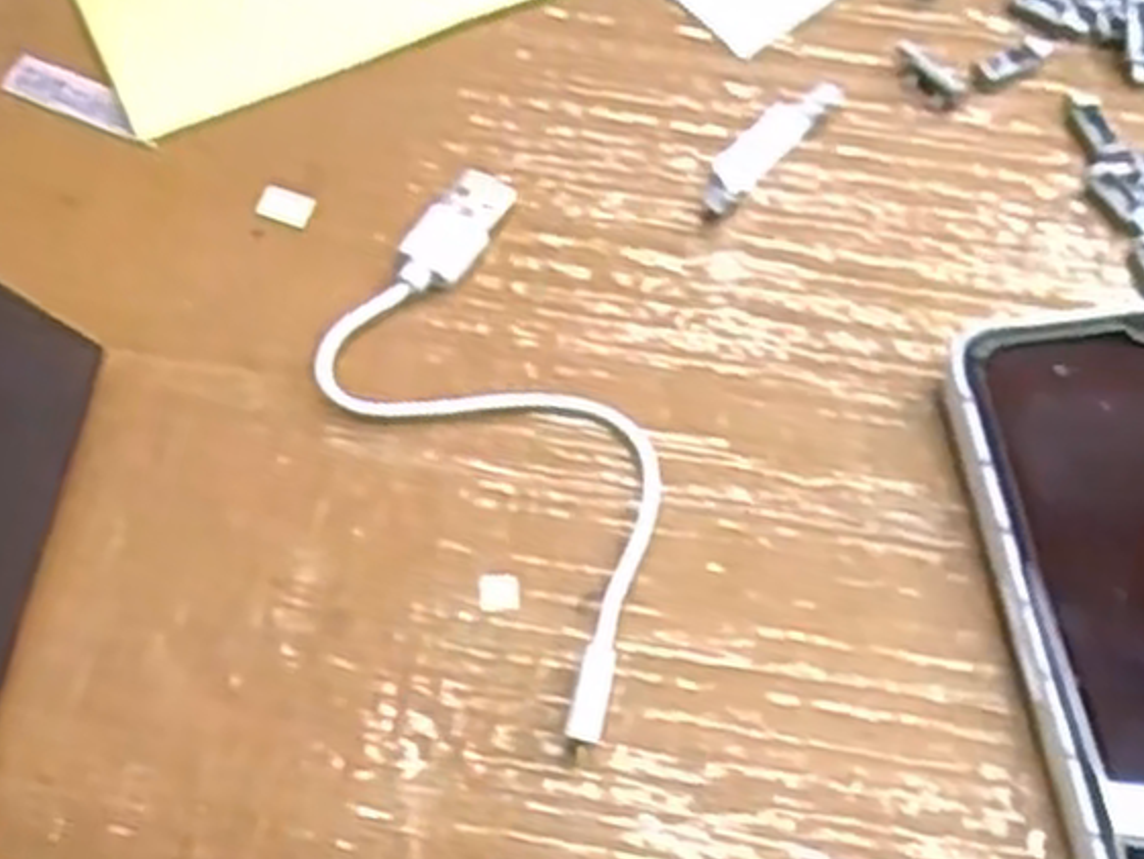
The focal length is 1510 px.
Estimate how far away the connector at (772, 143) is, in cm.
32.4
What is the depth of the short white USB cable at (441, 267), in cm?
29.3
